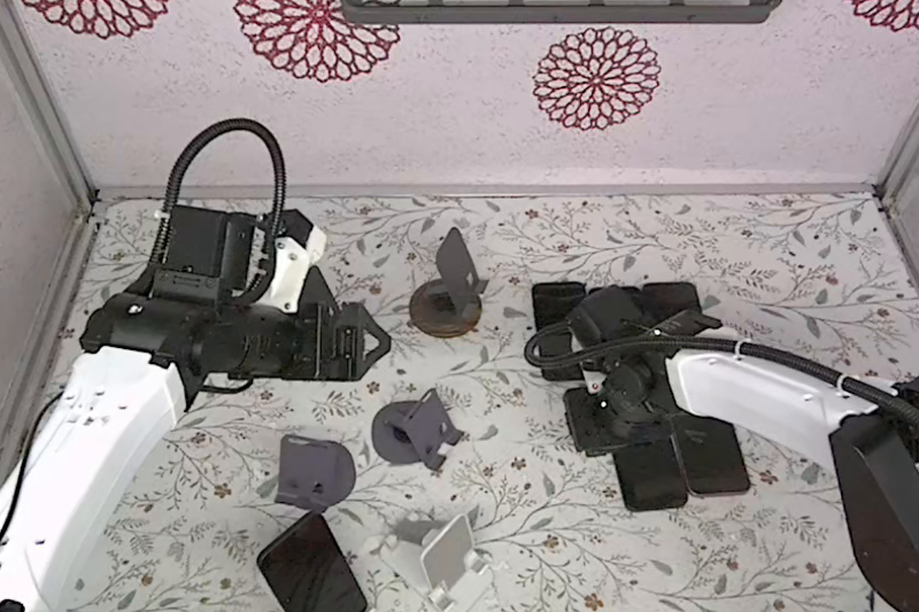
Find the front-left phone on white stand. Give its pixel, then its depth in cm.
(310, 579), 104.1 cm
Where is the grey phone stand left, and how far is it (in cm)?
(316, 475), 90.6 cm
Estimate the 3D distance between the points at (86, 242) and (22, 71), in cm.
25.0
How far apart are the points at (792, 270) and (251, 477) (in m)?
0.749
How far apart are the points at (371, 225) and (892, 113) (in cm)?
74.1
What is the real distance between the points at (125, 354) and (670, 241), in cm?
82.2
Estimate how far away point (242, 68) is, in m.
1.121
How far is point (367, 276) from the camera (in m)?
1.142
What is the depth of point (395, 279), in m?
1.145
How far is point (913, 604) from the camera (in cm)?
51.7
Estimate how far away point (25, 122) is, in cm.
113.6
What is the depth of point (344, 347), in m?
0.718
